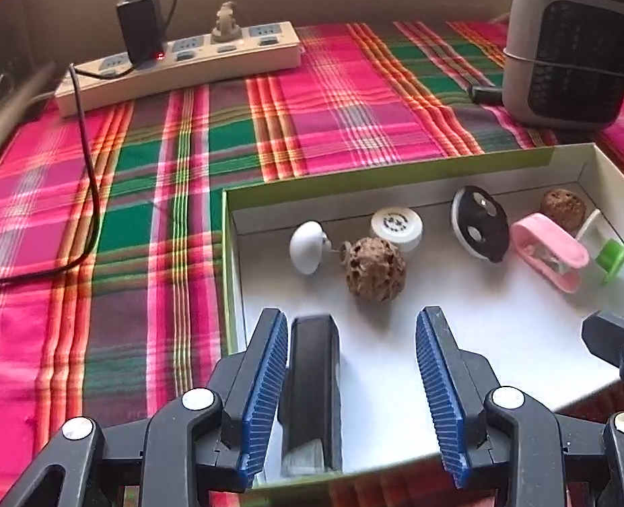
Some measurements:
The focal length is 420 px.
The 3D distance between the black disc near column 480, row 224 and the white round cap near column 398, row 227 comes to 4.4 cm.
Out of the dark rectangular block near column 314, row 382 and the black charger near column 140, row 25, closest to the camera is the dark rectangular block.
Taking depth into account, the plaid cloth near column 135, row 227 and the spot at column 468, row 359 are 21.9 cm apart.
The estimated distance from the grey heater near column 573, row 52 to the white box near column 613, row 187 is 11.1 cm.
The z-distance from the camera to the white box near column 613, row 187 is 21.5 cm.
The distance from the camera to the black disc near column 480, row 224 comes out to 20.5 cm.
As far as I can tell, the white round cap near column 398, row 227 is 20.9 cm from the camera.
